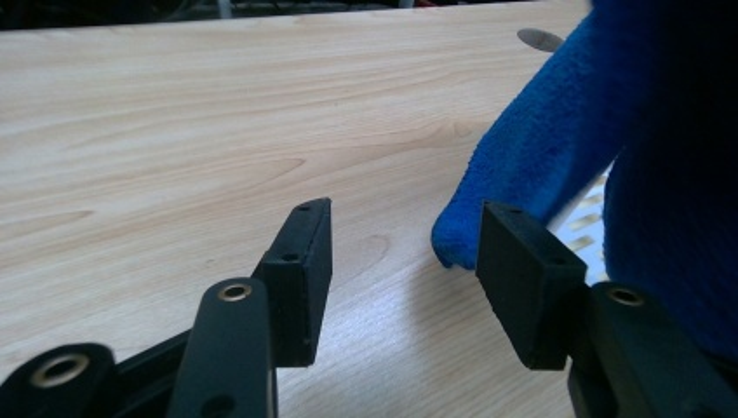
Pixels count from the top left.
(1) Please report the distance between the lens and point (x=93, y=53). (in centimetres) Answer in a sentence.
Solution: The camera sees point (x=93, y=53) at a depth of 24.6 cm.
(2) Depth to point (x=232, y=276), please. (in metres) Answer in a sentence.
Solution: Measured from the camera, point (x=232, y=276) is 0.155 m away.
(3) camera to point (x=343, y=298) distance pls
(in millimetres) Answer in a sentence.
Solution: The estimated depth of point (x=343, y=298) from the camera is 154 mm.
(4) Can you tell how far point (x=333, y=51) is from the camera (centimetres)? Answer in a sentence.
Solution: From the lens, point (x=333, y=51) is about 29.0 cm away.
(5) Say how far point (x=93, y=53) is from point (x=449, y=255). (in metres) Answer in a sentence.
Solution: The direct distance between point (x=93, y=53) and point (x=449, y=255) works out to 0.262 m.
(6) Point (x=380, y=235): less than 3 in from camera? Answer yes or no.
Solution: No.
